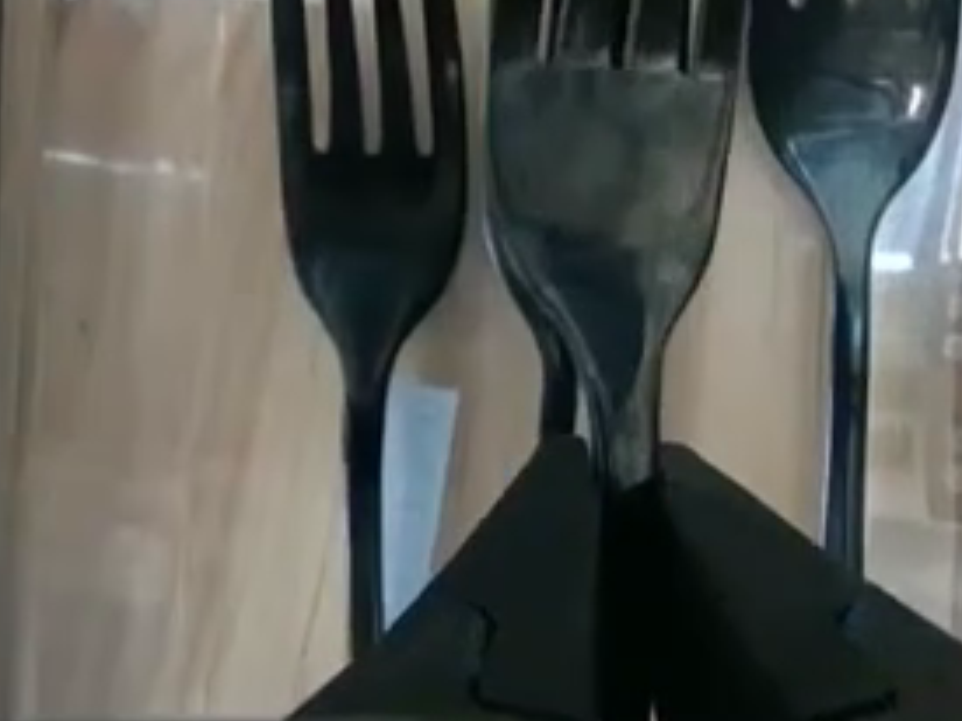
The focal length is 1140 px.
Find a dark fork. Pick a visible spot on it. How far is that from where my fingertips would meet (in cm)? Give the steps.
Where the fingertips would meet: pixel (618, 488), depth ≈ 11.0 cm
Dark fork: pixel (376, 190), depth ≈ 13.5 cm
Ahead = object depth − fingertip depth = 13.5 − 11.0 = 2.5 cm
Right of the fingertips ≈ -2.6 cm
Down from the fingertips ≈ -3.1 cm
Total distance = √(ahead² + right² + down²) = √(2.5² + (-2.6)² + (-3.1)²) = 4.8 cm
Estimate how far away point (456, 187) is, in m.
0.135
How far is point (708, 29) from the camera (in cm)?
9.9
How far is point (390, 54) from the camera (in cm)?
13.2
